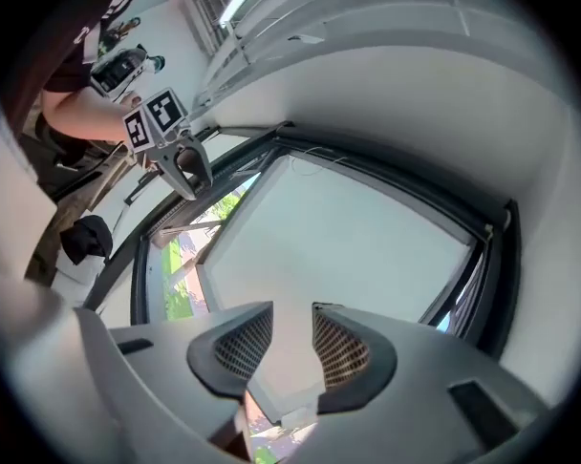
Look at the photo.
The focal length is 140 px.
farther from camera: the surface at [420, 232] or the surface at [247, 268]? surface at [247, 268]
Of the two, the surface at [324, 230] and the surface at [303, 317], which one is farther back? surface at [324, 230]
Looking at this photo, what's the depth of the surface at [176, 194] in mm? 501
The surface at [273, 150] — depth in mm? 611
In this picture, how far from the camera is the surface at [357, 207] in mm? 417
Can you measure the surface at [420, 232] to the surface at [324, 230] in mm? 278
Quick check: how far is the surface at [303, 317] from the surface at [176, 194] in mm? 664
